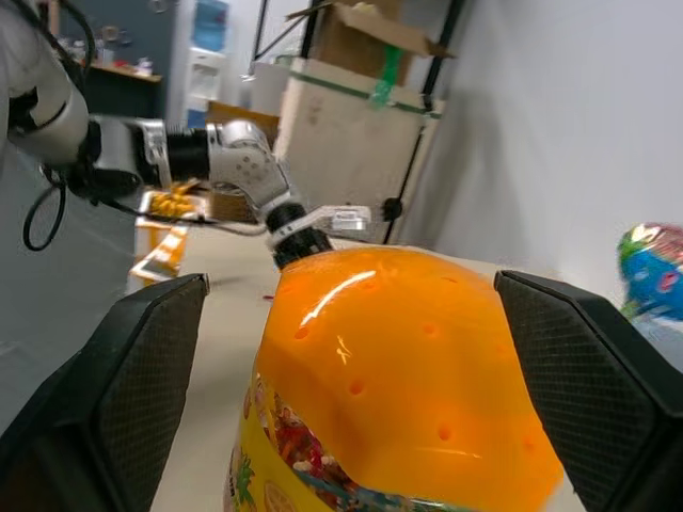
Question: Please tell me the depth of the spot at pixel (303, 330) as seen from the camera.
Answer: 6.4in.

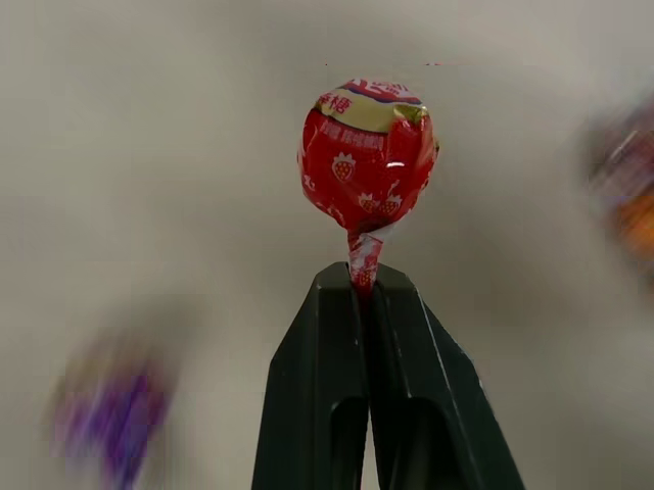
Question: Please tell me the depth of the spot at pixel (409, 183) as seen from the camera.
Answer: 2.9in.

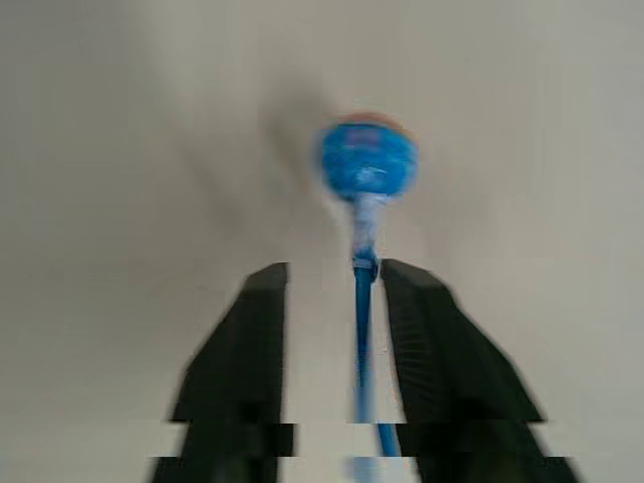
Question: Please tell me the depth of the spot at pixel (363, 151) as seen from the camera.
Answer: 4.0in.

